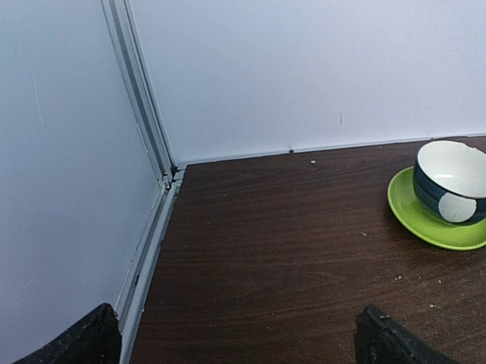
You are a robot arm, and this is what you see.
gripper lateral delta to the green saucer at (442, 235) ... 22.6 cm right
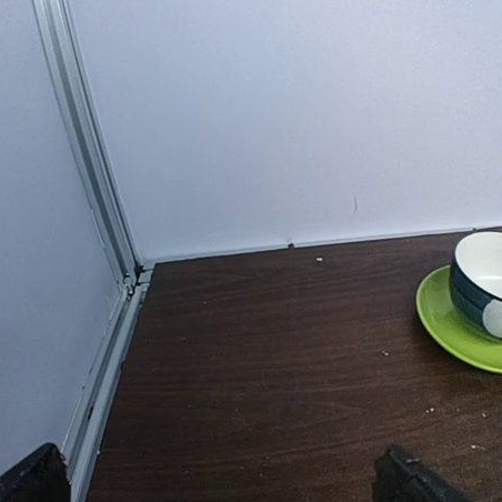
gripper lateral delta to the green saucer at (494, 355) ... 22.9 cm right
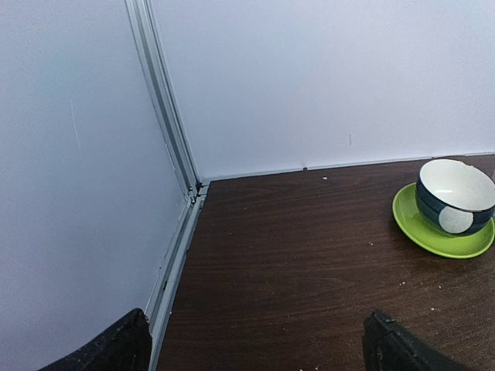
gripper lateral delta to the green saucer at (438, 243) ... 22.0 cm right
